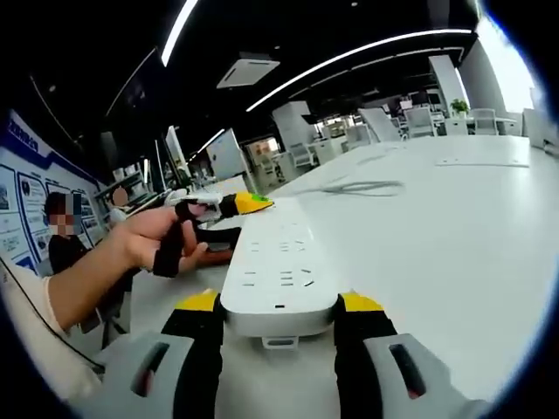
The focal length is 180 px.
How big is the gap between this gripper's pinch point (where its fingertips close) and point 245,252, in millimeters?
48

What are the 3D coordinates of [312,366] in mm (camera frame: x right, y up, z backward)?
(20, -91, -79)

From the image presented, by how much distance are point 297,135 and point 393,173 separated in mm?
5214

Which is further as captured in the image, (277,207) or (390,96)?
(390,96)

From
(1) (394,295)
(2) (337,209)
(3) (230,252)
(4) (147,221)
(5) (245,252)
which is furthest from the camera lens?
(2) (337,209)

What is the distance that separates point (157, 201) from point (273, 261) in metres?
0.772

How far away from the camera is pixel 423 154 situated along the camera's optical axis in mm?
406

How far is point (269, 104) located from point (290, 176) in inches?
100.31

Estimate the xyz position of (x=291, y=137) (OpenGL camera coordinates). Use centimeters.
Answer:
(36.2, 220.5, -508.6)

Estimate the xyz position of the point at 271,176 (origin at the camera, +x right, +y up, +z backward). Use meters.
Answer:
(-0.212, 0.980, -4.978)

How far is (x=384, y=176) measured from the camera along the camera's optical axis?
0.346 meters

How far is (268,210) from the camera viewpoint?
0.802ft

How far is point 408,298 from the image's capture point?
9.5 cm

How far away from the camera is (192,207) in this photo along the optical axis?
0.715 ft

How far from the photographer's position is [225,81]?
2.583m

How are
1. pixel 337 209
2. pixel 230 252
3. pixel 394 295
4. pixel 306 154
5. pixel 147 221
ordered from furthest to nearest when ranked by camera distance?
1. pixel 306 154
2. pixel 337 209
3. pixel 230 252
4. pixel 147 221
5. pixel 394 295

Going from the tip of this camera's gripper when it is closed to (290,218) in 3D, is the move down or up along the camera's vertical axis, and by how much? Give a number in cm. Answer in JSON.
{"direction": "up", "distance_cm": 4.8}

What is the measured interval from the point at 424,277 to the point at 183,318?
0.533 feet

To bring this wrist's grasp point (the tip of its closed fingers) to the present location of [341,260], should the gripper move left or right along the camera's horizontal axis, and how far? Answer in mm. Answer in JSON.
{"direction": "right", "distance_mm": 49}

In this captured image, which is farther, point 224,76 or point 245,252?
point 224,76

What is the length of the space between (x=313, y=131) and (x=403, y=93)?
10.199 feet

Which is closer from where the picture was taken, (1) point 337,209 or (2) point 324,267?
(2) point 324,267

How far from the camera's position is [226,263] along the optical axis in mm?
238

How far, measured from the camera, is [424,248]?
0.128 meters

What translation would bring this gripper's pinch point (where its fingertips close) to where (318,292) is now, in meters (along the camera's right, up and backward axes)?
(0.012, 0.008, 0.027)

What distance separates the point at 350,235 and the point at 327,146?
3488 mm

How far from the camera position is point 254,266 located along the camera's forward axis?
12.7 cm
